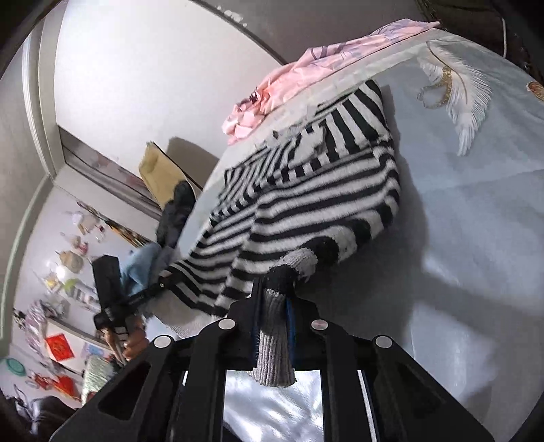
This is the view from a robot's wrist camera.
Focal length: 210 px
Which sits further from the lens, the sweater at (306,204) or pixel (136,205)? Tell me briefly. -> pixel (136,205)
